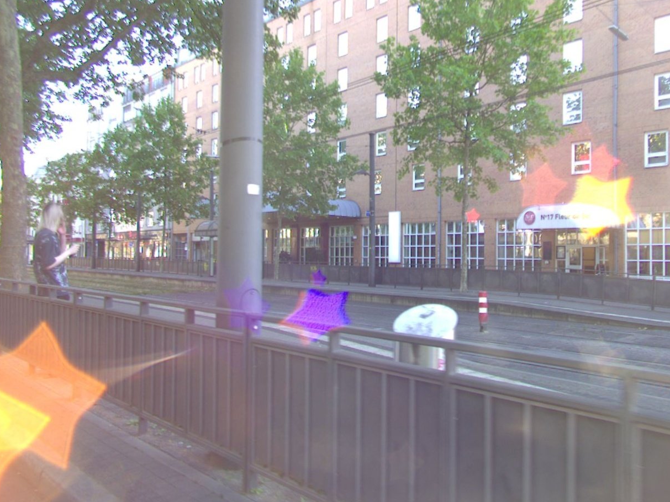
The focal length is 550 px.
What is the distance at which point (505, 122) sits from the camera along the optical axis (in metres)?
18.9

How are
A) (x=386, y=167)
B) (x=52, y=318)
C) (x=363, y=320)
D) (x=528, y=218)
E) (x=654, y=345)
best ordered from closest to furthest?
1. (x=52, y=318)
2. (x=654, y=345)
3. (x=363, y=320)
4. (x=528, y=218)
5. (x=386, y=167)

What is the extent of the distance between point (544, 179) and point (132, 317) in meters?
25.1

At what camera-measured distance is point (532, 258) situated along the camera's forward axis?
34.8 m

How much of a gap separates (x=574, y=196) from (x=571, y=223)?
3.43 metres

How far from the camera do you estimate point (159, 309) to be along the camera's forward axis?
12577 mm

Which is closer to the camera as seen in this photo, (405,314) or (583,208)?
(405,314)

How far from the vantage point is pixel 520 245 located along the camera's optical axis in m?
31.5

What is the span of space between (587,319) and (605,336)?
2.36 m

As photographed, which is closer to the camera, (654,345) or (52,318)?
(52,318)

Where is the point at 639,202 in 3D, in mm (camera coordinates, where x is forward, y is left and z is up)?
(26162, -15251, 2379)

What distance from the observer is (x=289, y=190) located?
82.7 feet

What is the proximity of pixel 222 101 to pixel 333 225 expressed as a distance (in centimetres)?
4048

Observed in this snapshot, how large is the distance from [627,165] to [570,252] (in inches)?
213

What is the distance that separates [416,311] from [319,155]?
12.0m

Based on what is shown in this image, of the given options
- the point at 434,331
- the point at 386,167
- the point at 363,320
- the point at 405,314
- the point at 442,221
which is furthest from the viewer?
the point at 386,167

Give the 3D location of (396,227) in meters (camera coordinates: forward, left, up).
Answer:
(38.58, -4.39, 1.64)

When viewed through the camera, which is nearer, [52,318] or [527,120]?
[52,318]

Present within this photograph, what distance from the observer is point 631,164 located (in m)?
26.5

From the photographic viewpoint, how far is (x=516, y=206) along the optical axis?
3139cm

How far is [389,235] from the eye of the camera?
128 ft

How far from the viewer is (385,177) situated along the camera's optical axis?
39.3 m

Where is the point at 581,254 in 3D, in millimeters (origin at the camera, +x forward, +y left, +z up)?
(28693, -13390, -189)
